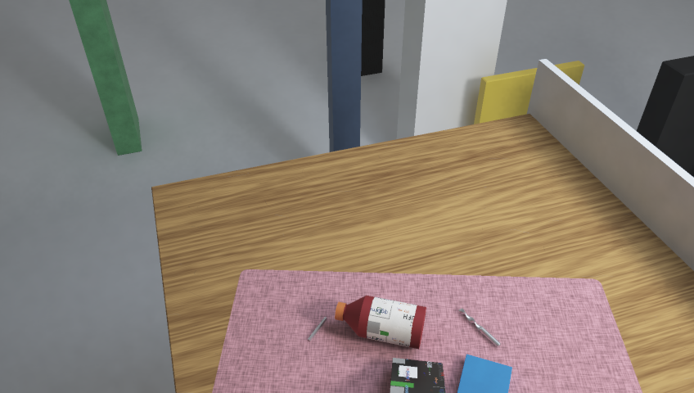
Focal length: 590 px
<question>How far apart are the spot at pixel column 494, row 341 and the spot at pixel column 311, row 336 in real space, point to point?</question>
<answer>around 0.30 metres</answer>
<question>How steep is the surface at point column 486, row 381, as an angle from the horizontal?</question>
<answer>around 0 degrees</answer>
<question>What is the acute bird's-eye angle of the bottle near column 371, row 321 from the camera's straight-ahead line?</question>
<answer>around 75 degrees</answer>
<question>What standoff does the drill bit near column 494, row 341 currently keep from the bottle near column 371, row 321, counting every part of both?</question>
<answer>around 0.07 metres</answer>
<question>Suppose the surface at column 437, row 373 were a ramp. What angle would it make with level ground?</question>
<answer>around 30 degrees</answer>
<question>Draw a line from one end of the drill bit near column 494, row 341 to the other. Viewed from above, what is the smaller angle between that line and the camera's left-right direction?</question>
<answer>around 55 degrees</answer>
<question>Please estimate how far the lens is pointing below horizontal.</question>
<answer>around 40 degrees</answer>
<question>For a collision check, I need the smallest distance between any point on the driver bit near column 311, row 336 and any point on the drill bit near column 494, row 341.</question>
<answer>around 0.23 metres</answer>
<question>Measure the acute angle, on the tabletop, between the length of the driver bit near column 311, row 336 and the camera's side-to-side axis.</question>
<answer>around 59 degrees</answer>
